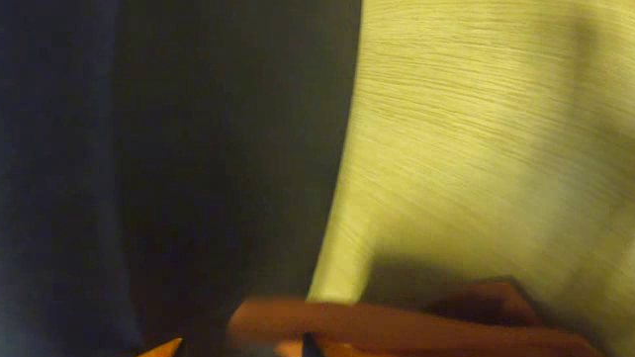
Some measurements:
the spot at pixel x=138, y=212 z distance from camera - 19.0 cm.
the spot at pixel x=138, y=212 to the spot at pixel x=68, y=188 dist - 5.4 cm.
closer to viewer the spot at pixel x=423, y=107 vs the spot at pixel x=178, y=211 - The spot at pixel x=178, y=211.
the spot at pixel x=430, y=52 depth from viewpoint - 23.7 cm.
